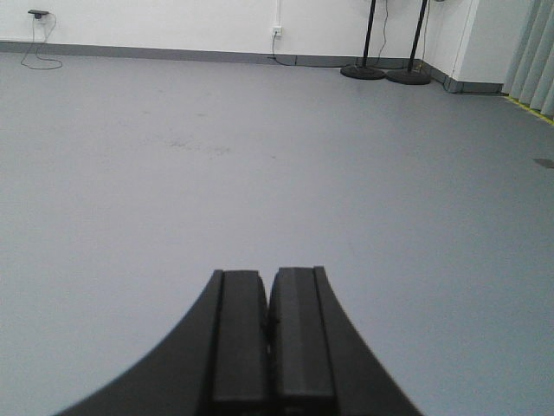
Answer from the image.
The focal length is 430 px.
The estimated depth of the white wall at (174, 21) from the camera is 3.81 m.
The spot at (74, 22) sits 3.77 m from the camera.
The distance between the lens and the spot at (25, 184) is 1.90 m.
The distance from the camera to the spot at (398, 126) is 2.77 m.
In the real scene, the spot at (319, 323) and the floor at (260, 173) are separated by 1.97 m, point to point.
The distance between the lens and the floor at (260, 173) is 2.08 m.
Depth comparison of the spot at (319, 323) and the faint scuff at (180, 144): the farther is the faint scuff at (180, 144).
